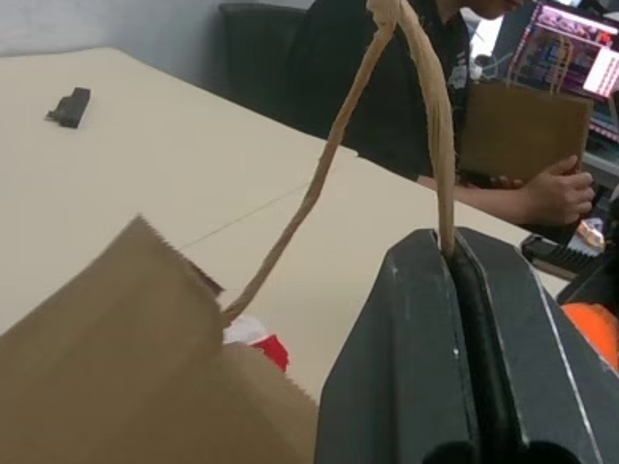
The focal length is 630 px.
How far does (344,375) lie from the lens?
0.070m

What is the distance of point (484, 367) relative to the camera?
64 millimetres

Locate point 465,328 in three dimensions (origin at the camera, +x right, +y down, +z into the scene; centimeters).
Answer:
(1.8, 1.1, 7.2)

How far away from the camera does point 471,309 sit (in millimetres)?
73

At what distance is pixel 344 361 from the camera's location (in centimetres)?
7.2

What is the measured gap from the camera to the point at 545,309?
0.230 feet

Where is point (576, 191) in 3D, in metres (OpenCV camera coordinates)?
(0.382, -0.057, 0.866)

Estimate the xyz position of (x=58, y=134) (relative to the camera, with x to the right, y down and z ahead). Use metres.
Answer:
(-0.243, -0.096, 0.630)

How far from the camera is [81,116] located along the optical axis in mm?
663

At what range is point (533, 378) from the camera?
6.1 cm

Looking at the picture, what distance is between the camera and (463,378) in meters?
0.061

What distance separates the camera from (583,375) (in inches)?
2.44
